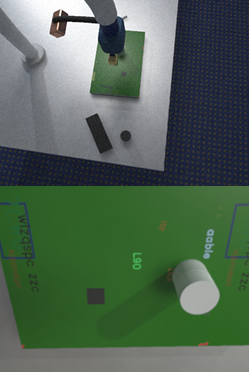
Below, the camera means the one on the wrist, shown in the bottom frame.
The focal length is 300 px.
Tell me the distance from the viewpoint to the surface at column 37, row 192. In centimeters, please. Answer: 23.1 centimeters
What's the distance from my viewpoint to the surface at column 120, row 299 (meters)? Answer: 0.274 meters
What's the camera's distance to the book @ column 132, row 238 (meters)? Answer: 0.248 meters
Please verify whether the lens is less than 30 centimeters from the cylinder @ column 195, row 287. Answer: yes
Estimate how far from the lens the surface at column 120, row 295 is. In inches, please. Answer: 10.7 inches
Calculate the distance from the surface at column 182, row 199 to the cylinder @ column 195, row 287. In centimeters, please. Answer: 6.8 centimeters
